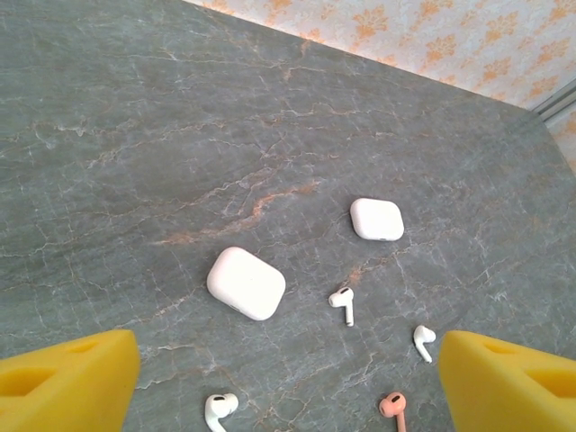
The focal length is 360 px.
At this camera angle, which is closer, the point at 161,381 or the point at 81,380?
the point at 81,380

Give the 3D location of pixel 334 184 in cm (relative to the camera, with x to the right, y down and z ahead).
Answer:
(5.5, -3.5, 38.6)

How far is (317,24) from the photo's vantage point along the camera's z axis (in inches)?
19.88

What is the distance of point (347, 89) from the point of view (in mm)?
479

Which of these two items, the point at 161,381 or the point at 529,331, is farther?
the point at 529,331

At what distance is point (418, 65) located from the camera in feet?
1.969

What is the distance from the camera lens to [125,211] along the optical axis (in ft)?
0.911

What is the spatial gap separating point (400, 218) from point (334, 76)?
22.6 cm

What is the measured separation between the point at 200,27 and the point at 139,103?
0.148 m

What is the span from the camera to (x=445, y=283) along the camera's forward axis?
38.8 centimetres

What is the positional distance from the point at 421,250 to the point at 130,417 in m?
0.318

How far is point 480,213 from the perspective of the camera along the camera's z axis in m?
0.475

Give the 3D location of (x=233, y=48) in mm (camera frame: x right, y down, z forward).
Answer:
(-60, -201, 420)

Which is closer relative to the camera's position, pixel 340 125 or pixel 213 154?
pixel 213 154

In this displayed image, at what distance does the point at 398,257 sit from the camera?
376mm

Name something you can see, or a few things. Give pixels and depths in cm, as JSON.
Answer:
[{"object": "closed white case", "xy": [246, 283], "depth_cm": 27.0}, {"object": "white earbuds", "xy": [343, 304], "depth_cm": 31.2}, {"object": "pink earbud", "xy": [393, 407], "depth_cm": 28.4}]

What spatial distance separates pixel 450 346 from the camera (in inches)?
3.45

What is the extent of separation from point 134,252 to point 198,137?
0.427 ft
